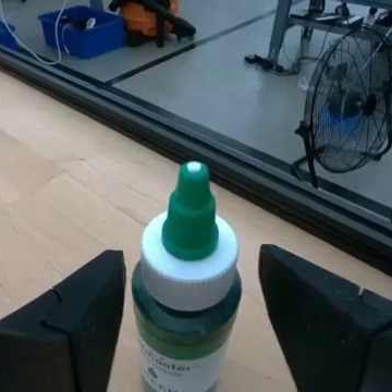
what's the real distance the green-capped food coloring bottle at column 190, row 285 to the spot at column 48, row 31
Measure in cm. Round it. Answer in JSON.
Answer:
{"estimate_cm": 292}
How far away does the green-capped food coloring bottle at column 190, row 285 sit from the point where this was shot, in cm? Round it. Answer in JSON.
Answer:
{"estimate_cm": 9}
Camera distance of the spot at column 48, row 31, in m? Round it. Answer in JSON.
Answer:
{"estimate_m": 2.50}
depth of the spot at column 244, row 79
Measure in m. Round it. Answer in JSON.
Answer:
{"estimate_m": 2.29}
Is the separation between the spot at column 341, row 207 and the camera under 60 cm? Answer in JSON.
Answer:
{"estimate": true}
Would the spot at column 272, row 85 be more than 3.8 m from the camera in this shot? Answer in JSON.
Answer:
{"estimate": false}
